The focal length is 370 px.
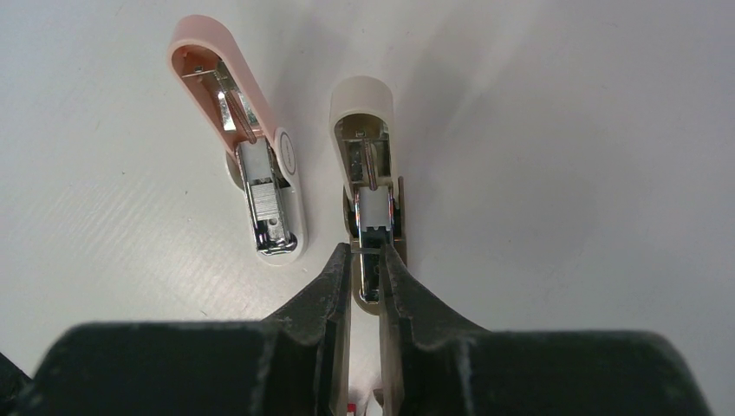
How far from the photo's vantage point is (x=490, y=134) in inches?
7.21

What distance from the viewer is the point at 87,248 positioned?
0.200m

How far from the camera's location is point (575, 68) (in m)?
0.180

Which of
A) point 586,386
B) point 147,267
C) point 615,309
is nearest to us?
point 586,386

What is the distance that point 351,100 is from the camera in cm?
12.0

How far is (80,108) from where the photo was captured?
20.2 centimetres

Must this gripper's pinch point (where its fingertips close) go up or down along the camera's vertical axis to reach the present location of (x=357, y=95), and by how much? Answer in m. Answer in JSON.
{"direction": "up", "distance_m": 0.053}

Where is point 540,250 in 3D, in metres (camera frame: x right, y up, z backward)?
(0.083, -0.021, -0.181)

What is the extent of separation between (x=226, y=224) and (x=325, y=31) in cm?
11.2

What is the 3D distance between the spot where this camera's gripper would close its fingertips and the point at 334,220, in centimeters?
4.5

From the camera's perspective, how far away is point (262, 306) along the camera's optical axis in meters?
0.192

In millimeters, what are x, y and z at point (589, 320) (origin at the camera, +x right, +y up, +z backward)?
(106, -54, -178)

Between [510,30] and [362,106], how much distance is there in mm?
111

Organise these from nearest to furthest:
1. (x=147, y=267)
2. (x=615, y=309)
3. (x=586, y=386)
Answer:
1. (x=586, y=386)
2. (x=615, y=309)
3. (x=147, y=267)

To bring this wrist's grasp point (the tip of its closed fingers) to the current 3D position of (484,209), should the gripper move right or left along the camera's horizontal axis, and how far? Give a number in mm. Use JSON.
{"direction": "right", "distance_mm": 58}

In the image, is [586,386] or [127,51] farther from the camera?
[127,51]

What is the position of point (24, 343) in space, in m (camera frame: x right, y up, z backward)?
(-0.190, -0.074, -0.203)

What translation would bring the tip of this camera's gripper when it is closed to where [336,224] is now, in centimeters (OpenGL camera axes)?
(-1.5, 0.9, -4.0)

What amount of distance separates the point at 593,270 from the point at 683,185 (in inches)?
2.31

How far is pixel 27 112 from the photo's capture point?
20.4 cm

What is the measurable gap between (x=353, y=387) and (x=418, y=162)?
11.8 centimetres

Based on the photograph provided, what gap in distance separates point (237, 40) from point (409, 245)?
14.0 centimetres

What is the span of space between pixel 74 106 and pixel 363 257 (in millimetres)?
181

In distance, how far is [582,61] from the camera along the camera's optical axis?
180 millimetres

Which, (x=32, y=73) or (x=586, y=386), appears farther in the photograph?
(x=32, y=73)

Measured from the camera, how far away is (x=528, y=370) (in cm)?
3.1
